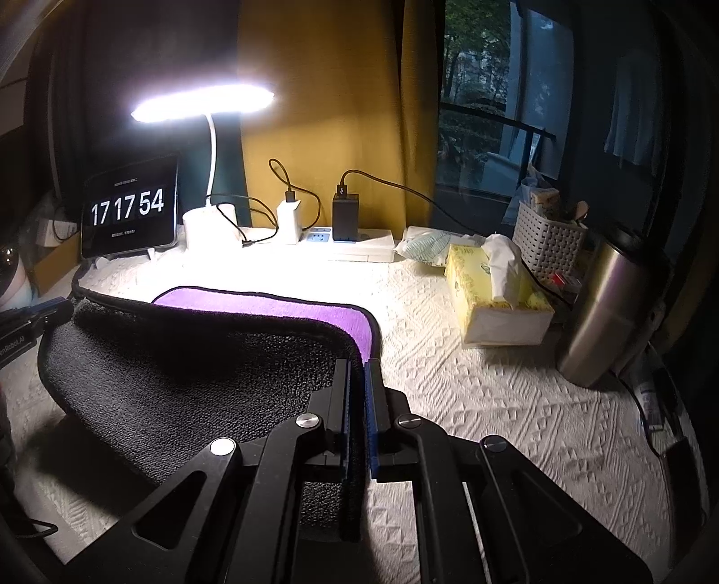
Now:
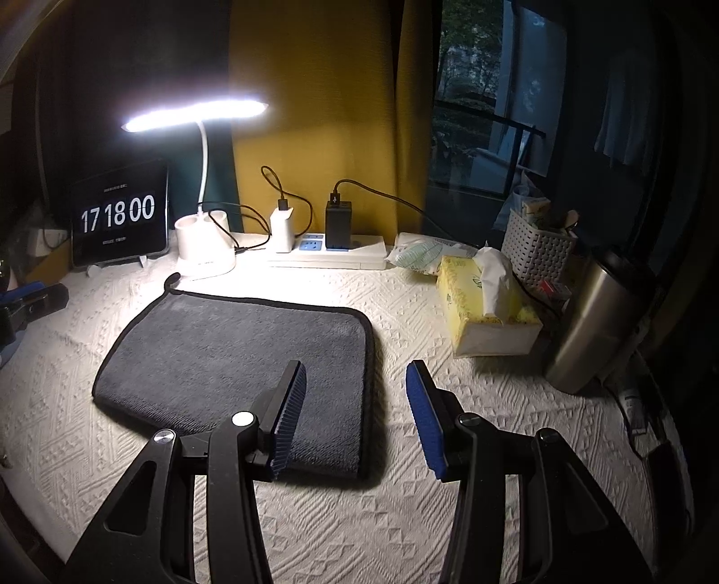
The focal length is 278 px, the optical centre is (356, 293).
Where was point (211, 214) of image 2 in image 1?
[220, 207]
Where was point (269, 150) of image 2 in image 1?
[277, 143]
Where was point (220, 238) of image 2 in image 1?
[228, 230]
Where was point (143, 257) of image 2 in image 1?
[151, 250]
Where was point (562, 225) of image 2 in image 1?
[572, 217]
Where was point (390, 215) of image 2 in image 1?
[398, 208]
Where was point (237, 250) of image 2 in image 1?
[244, 243]
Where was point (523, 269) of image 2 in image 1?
[534, 261]
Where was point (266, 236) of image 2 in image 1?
[274, 230]
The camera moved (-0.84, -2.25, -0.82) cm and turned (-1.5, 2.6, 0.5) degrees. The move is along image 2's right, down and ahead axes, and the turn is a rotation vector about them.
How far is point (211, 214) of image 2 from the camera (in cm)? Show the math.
In image 1: (220, 207)
Lens distortion: too large to triangulate
Depth ≈ 40.7 cm
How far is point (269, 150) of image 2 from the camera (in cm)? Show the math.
In image 1: (277, 143)
Lens distortion: too large to triangulate
Depth ≈ 38.3 cm
